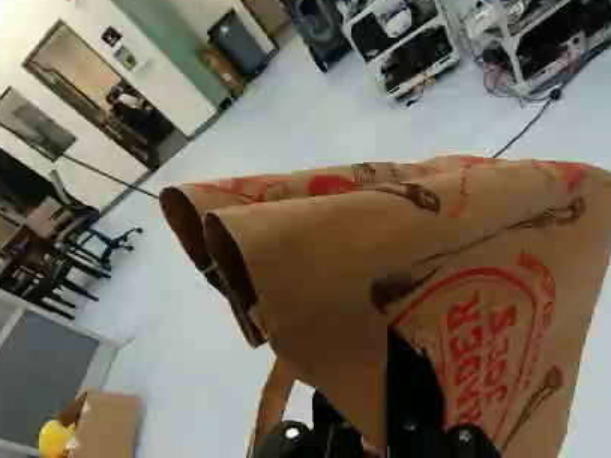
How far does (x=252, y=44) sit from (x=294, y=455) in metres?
7.729

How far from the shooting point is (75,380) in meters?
2.655

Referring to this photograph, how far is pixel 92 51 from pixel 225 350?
235.10 inches

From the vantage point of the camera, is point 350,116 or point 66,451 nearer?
point 66,451

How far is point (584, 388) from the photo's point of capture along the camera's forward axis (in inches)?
29.99

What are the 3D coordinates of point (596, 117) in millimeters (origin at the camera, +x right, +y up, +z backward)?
(1164, 461, -1320)

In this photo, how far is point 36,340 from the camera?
2.556 meters

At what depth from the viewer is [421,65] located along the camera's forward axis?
2.452 m

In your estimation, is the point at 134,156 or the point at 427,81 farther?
the point at 134,156

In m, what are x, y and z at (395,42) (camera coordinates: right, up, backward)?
(0.584, 1.180, -2.407)

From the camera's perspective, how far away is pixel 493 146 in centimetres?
164.0

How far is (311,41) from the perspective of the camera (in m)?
4.208

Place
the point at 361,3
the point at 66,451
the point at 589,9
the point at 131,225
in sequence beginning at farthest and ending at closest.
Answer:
the point at 131,225
the point at 361,3
the point at 66,451
the point at 589,9

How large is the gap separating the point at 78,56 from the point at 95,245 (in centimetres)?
282.0

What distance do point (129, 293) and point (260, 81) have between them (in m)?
4.359

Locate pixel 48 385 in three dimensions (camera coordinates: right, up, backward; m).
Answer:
(-1.599, -0.998, -2.480)

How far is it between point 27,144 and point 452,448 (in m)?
7.894

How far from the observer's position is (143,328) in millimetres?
3006

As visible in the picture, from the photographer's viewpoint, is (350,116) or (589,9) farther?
(350,116)

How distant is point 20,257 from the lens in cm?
398.3

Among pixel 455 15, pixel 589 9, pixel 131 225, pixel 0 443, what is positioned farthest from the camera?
pixel 131 225

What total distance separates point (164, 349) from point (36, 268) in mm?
2539

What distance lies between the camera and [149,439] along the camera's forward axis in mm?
1936
